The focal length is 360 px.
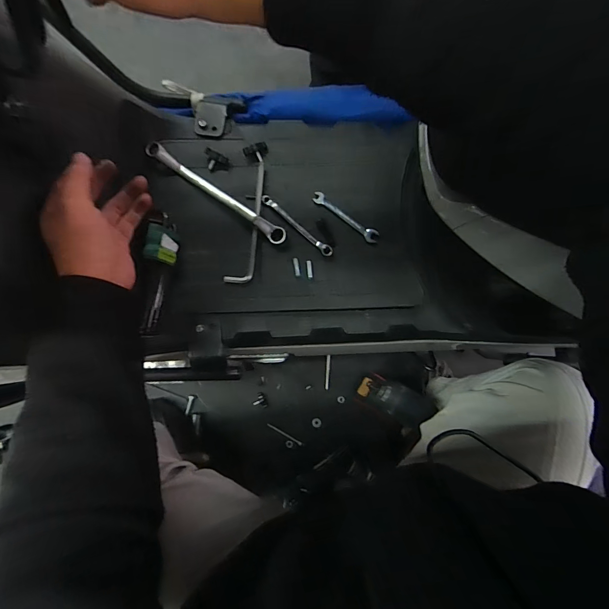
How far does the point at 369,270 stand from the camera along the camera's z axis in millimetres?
553

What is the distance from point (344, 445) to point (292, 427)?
13.2 cm

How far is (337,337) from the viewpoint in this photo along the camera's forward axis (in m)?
0.571

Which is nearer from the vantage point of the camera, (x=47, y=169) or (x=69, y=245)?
(x=69, y=245)

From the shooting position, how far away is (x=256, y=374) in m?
0.882

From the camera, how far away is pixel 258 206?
0.567 metres

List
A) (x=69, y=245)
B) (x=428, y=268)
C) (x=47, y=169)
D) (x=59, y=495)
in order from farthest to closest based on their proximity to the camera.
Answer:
(x=428, y=268)
(x=47, y=169)
(x=69, y=245)
(x=59, y=495)

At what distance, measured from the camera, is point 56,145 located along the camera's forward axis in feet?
1.263

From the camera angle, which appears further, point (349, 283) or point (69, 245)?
point (349, 283)

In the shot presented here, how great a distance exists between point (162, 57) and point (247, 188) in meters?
0.639

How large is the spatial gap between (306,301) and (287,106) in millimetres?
346

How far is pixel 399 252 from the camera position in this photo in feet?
1.788

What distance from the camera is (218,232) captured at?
0.568 m

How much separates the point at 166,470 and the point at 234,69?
973mm

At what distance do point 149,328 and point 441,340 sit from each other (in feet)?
1.478

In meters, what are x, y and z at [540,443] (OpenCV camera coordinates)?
(0.266, 0.157, 0.395)

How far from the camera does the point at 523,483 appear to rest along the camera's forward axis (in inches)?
15.90

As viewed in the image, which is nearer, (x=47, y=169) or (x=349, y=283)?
(x=47, y=169)

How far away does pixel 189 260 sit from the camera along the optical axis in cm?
55.6

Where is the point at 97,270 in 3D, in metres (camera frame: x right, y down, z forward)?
(-0.197, -0.032, 0.346)

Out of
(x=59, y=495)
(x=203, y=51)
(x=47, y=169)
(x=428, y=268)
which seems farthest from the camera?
(x=203, y=51)

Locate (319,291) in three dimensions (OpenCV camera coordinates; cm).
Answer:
(2.3, -1.9, 55.3)

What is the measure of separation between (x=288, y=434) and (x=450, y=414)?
0.473 m
